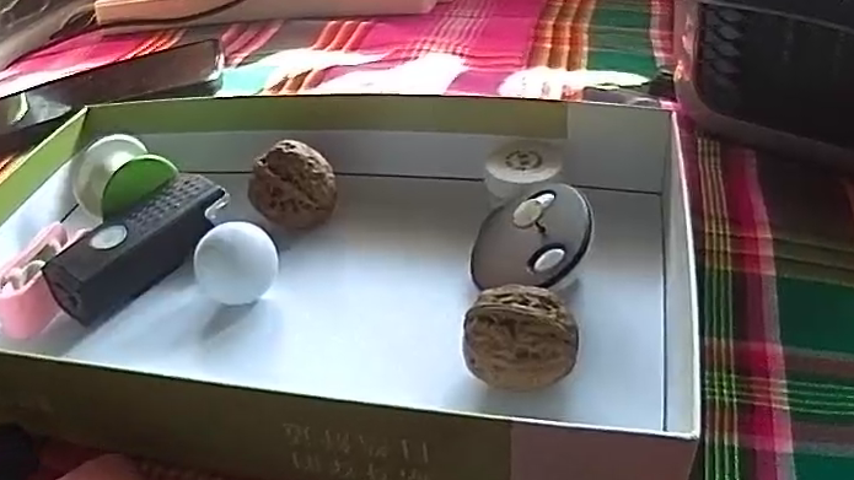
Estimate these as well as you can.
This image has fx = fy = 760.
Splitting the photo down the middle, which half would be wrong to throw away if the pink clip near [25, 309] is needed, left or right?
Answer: left
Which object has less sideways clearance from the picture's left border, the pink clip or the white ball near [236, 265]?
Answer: the pink clip
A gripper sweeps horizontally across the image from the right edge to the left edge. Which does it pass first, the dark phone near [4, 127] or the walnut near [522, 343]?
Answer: the walnut
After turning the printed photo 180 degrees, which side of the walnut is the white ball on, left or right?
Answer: right
